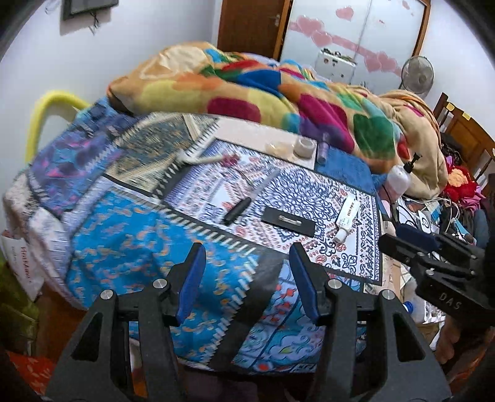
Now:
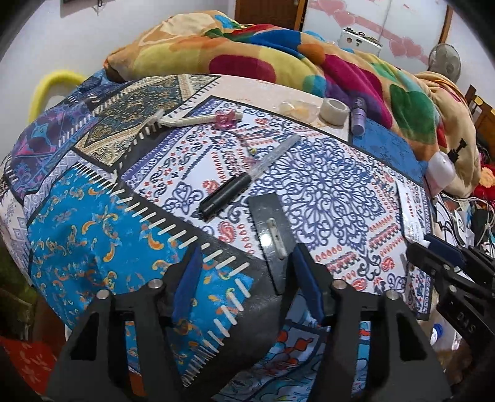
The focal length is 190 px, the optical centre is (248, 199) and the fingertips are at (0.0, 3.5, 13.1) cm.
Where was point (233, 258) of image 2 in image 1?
[246, 245]
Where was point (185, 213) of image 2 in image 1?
[214, 222]
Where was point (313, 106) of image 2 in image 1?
[289, 145]
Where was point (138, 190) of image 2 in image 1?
[179, 209]
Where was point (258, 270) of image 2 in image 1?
[261, 250]
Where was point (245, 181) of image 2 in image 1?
[248, 201]
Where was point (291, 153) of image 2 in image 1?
[274, 182]
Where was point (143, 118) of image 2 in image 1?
[165, 155]
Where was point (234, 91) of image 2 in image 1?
[231, 134]
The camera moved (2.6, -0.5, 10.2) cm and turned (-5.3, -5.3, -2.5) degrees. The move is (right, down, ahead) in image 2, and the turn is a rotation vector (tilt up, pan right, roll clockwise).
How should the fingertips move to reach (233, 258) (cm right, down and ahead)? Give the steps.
Same point in image 1: (246, 245)
Lens distortion: small
With the camera's turn undone = (246, 245) rotated by (5.3, 5.3, 2.5) degrees = (262, 227)
Parallax in y = 227 - 258 = -31 px
Pixels from centre = 227 - 199 = 28 px
Depth = (focal length × move down - pixels from centre × move ahead) / parallax = (190 × (-0.5) - 28 × 10.2) / (-31) = (-95 - 285.6) / (-31) = -380.6 / (-31) = 12.3 cm
Right of the camera = (x - centre x) × depth / focal length = (233 - 248) × 12.3 / 190 = -1.0 cm
Down from the camera = (y - centre y) × depth / focal length = (258 - 199) × 12.3 / 190 = 3.8 cm
Offset = (right, down, depth) - fingertips = (-1.0, 3.8, 12.3) - (0.0, 3.5, 13.1) = (-1.0, 0.3, -0.8) cm
Between the fingers? yes
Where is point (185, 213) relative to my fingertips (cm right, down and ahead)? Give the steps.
Same point in image 1: (214, 222)
Lens distortion: small
With the camera's turn undone = (214, 222) rotated by (5.3, 5.3, 2.5) degrees = (231, 203)
Parallax in x = 231 - 185 = 46 px
Pixels from centre = 231 - 248 = -17 px
Depth = (focal length × move right - pixels from centre × move ahead) / parallax = (190 × 2.6 - (-17) × 10.2) / 46 = (494 - (-173.4)) / 46 = 667.4 / 46 = 14.5 cm
Right of the camera ≈ -5.0 cm
Down from the camera ≈ 1.1 cm
Offset = (right, down, depth) - fingertips = (-5.0, 1.1, 14.5) - (0.0, 3.5, 13.1) = (-5.0, -2.4, 1.4) cm
Between the fingers? no
